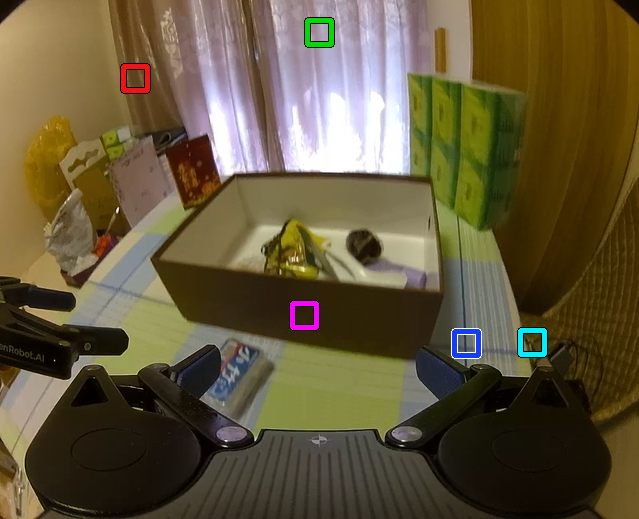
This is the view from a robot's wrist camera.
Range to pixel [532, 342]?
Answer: About 59.8 cm.
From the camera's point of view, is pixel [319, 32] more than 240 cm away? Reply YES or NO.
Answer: NO
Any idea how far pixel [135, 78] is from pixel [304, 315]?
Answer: roughly 204.7 cm
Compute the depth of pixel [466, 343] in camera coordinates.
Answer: That's 33.6 cm.
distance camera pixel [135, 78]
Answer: Roughly 134.0 cm.
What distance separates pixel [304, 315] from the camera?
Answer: The depth is 31.9 cm.
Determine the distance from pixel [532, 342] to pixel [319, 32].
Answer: I'd say 150.9 cm.
